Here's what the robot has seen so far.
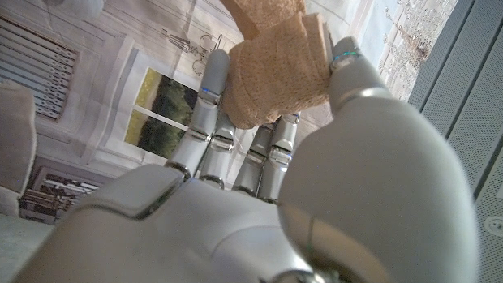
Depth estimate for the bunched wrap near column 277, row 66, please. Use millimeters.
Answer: 101
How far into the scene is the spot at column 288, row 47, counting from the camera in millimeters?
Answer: 98
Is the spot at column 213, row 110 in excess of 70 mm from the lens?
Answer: yes
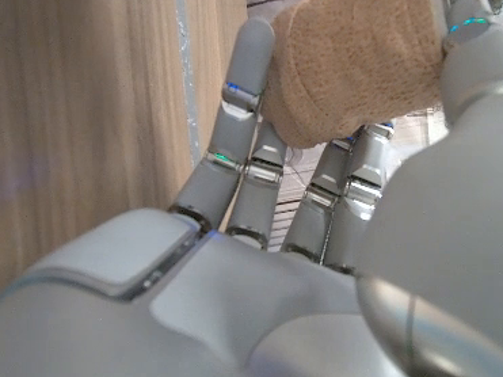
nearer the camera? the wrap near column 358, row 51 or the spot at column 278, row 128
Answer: wrap near column 358, row 51
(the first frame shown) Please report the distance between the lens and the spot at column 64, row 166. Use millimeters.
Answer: 377
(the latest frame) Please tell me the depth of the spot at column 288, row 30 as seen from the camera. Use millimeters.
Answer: 109
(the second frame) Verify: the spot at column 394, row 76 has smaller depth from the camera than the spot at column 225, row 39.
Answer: yes
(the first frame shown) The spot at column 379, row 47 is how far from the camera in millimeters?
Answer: 443
